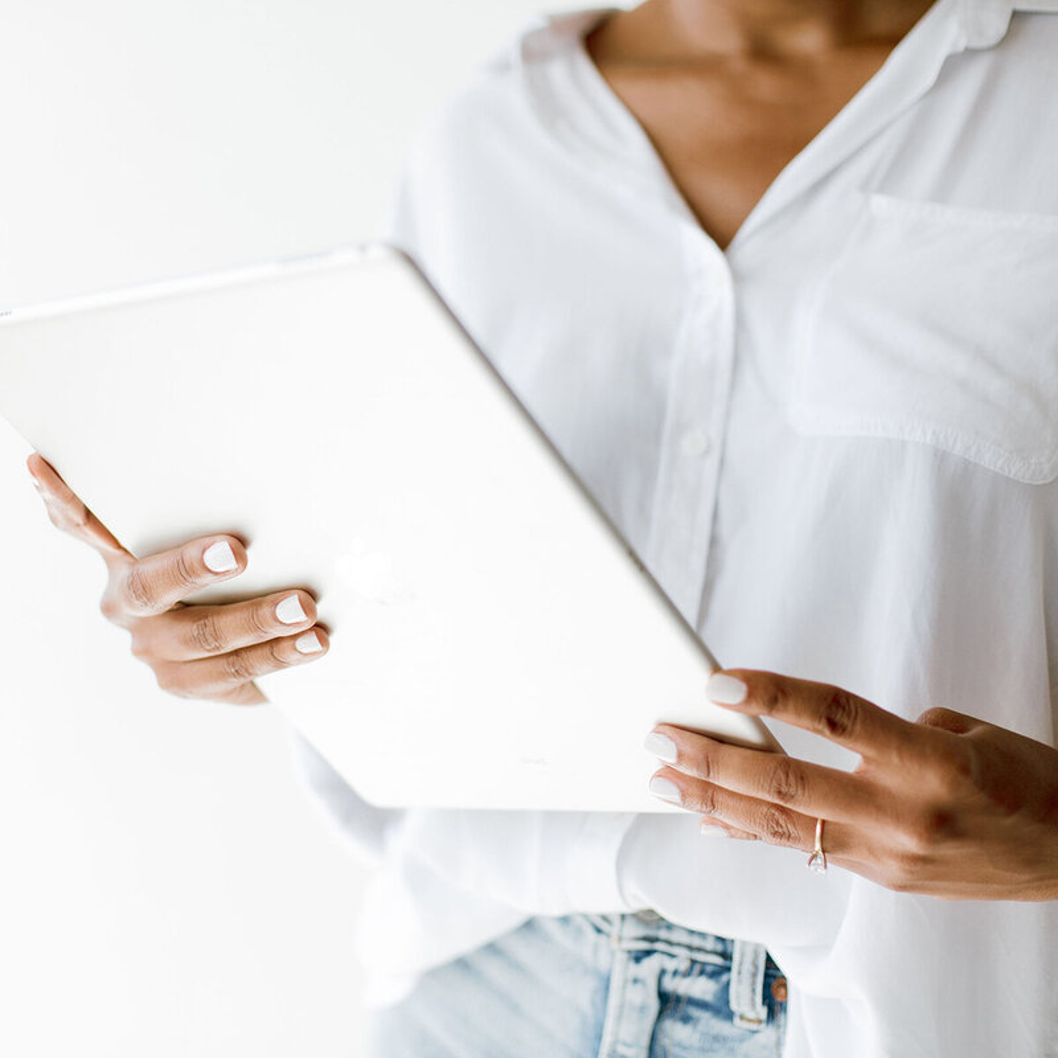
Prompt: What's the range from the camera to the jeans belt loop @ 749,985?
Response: 99.2cm

